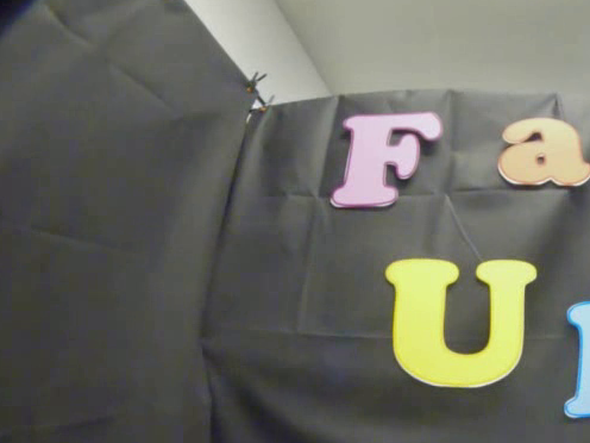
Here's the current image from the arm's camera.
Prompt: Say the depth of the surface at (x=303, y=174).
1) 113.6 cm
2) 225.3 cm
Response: 1

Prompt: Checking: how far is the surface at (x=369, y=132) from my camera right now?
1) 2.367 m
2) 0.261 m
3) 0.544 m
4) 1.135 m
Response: 4

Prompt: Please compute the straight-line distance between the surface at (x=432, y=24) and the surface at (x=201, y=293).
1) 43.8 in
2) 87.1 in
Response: 2

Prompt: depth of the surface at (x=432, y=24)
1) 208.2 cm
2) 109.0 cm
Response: 1

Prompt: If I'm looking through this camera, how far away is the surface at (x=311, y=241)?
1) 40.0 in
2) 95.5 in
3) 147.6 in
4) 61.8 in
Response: 1

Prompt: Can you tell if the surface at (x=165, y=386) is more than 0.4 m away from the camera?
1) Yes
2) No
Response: 1

